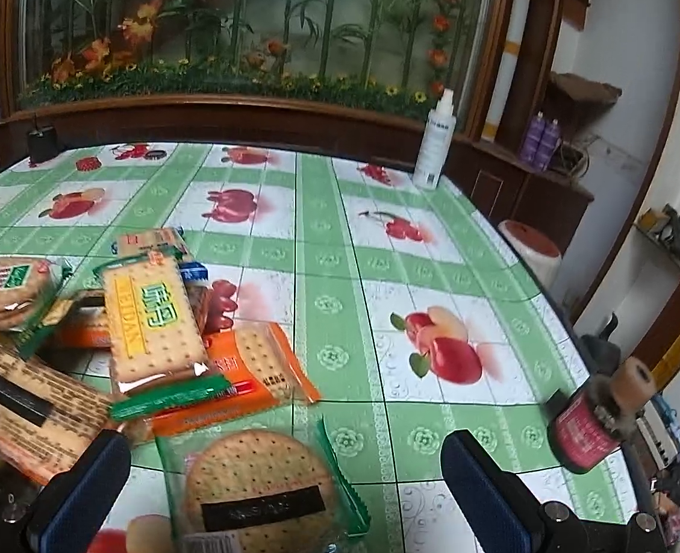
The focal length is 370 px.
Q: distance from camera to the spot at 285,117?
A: 1155 millimetres
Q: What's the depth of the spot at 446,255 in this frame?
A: 426 millimetres
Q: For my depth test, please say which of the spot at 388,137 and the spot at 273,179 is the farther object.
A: the spot at 388,137
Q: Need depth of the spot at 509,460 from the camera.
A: 212 millimetres
